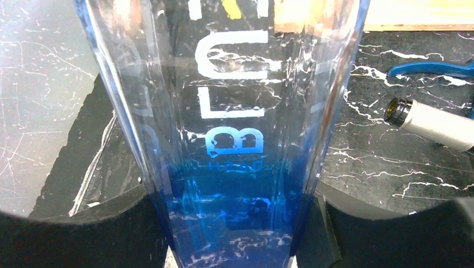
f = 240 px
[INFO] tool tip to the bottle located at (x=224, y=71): 96 millimeters
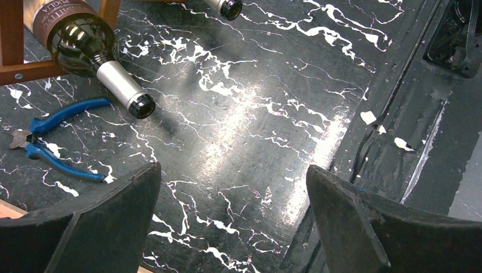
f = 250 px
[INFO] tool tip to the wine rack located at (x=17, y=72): 288 millimeters
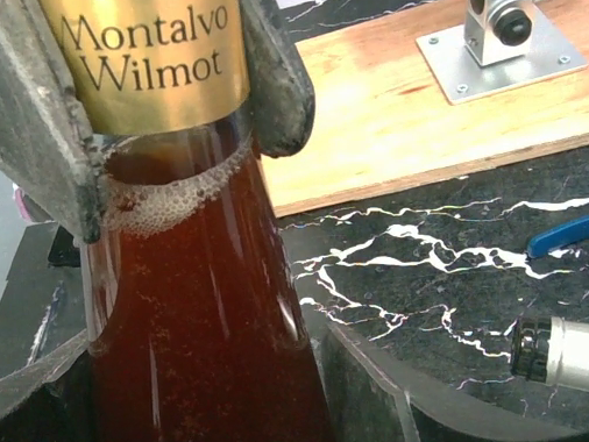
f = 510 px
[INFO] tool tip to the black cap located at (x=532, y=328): 140 millimeters
